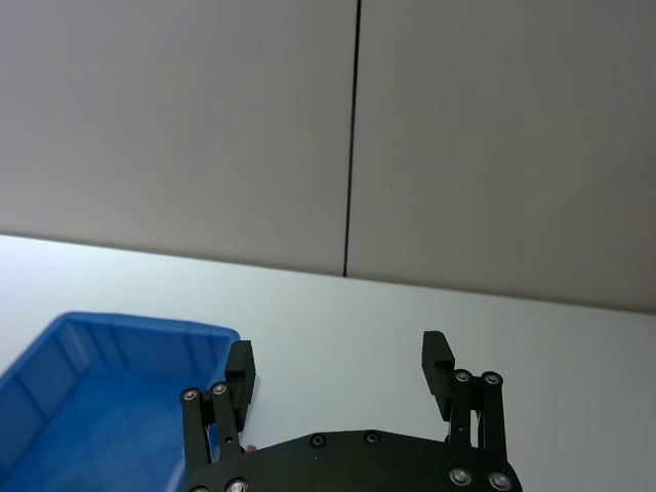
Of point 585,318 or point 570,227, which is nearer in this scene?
point 570,227

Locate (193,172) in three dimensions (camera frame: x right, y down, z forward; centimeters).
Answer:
(-16.6, -9.2, 50.2)

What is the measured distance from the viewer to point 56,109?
483 millimetres

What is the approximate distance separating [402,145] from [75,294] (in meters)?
0.44

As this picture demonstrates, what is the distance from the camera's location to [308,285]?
20.82 inches

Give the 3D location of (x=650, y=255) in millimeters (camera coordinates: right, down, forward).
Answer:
(369, 10, 455)

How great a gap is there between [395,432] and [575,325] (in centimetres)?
26.9

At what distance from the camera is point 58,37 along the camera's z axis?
0.43m

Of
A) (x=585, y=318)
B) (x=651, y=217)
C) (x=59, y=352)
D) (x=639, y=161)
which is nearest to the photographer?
(x=59, y=352)

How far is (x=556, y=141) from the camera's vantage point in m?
0.41

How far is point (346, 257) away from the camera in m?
0.54

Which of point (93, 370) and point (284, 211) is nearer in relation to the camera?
point (93, 370)

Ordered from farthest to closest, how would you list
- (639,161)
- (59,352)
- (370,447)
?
1. (639,161)
2. (59,352)
3. (370,447)

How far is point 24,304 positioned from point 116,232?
0.475 ft

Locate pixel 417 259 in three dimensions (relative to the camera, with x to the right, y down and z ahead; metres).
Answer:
(0.117, 0.017, 0.519)

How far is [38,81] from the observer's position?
18.36 inches

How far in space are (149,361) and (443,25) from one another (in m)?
0.42

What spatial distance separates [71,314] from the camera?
377 mm

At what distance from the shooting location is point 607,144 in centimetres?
39.7

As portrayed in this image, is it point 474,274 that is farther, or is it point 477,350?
point 474,274

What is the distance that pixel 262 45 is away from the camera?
404 millimetres

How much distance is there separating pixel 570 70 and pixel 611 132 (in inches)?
3.07

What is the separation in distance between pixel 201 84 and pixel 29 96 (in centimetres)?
22.4
